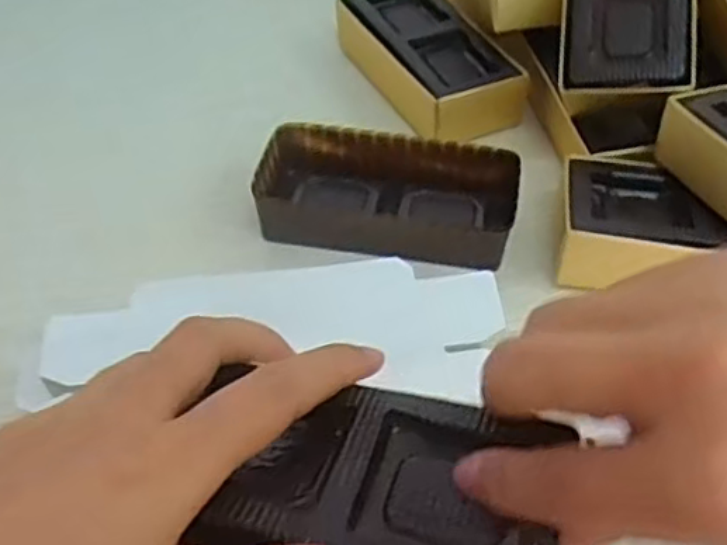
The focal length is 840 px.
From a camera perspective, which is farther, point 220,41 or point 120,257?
point 220,41

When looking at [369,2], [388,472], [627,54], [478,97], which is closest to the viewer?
[388,472]

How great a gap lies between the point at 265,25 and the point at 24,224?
20.6cm

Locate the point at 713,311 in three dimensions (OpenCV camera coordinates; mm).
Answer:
(66, 7, 155)

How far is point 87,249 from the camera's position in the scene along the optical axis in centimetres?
37.9

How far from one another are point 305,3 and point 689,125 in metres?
0.282

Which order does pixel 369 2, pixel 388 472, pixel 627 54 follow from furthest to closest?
pixel 369 2, pixel 627 54, pixel 388 472

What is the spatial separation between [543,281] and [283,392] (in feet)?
0.602

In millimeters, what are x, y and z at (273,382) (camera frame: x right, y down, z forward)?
(-23, 28, 212)

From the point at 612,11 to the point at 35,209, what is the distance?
0.924 feet

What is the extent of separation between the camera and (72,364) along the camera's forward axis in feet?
0.930

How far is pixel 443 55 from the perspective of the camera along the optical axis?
442 millimetres

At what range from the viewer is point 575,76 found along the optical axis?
1.236 feet

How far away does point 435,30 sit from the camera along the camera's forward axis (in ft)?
1.488

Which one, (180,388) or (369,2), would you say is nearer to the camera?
(180,388)

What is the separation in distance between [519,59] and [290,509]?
0.306 m

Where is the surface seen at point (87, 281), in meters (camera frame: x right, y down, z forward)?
(-0.119, 0.004, 0.366)

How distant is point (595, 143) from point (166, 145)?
21.5 centimetres

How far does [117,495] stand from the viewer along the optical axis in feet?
0.602

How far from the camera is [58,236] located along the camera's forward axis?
0.384 meters

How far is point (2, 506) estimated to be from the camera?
180 mm

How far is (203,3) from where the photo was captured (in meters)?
0.539
